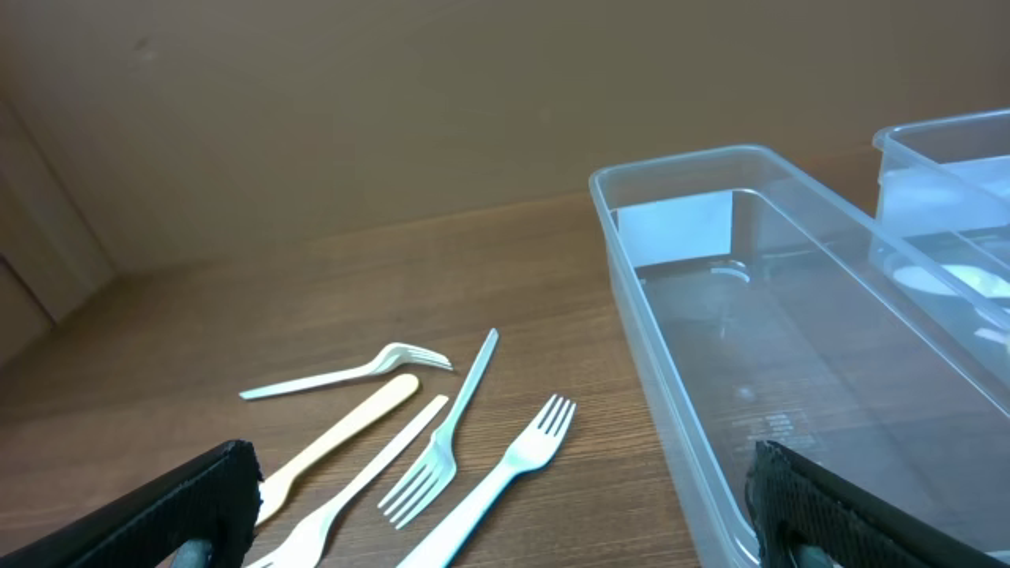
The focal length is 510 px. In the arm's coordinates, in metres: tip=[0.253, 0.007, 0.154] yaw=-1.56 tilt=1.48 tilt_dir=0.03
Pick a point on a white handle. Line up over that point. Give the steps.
White handle: at (395, 393)
Going straight down, the gripper lands: below the picture
Gap right in the picture ≈ -0.109 m
Gap up in the picture ≈ 0.206 m
Picture right, in the arm's axes = (cos(yaw), sin(yaw)) = (cos(-1.56), sin(-1.56)) = (0.011, -1.000)
Picture up, in the arm's axes = (-sin(yaw), cos(yaw)) = (1.000, 0.011)
Move = gap right × picture right + gap up × picture up = -0.109 × (0.011, -1.000) + 0.206 × (1.000, 0.011) = (0.205, 0.111) m
Target = tip + move = (0.253, 0.007) + (0.205, 0.111) = (0.458, 0.118) m
Length of the move = √(0.205² + 0.111²) = 0.233 m
Lined up before moving (within 0.02 m)? 0.233 ≥ 0.02, so no
